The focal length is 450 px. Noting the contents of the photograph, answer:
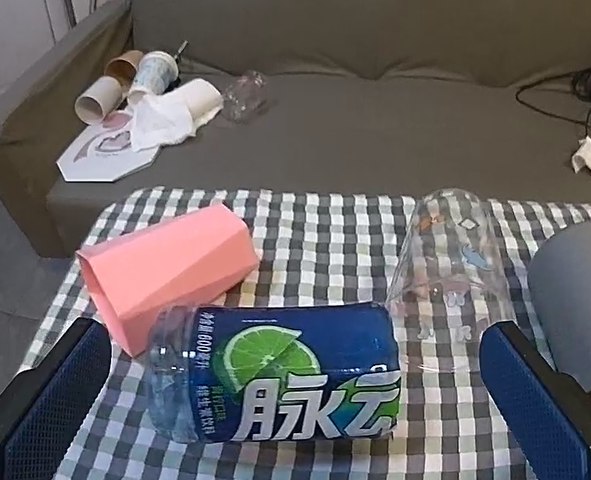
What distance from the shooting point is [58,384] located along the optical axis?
0.08 meters

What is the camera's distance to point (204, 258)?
25.2 centimetres

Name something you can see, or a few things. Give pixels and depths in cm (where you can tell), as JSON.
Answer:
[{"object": "clear cup", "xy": [450, 280]}, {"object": "grey sofa", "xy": [370, 61], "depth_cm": 95.7}, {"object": "pink cup", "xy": [165, 273], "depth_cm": 23.7}, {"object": "blue cut-bottle cup", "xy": [282, 383], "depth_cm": 18.0}]

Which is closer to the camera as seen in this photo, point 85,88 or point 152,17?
point 85,88

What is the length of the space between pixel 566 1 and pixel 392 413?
3.484 ft

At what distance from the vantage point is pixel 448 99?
0.89 m

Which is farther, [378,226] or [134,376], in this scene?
[378,226]

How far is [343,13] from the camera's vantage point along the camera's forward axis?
2.962 feet

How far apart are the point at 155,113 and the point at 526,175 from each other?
0.69 metres

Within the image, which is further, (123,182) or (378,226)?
(123,182)

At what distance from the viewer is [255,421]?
0.605ft

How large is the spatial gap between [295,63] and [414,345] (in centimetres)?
86.0

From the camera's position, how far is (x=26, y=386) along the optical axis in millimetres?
76

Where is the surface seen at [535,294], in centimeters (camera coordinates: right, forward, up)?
(15.0, 25.3, -3.7)

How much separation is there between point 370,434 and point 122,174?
2.202 ft

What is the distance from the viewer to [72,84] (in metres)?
0.82

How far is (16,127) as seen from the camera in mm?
667

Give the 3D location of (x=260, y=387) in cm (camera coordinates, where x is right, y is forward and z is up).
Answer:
(-1.4, 18.0, -6.2)
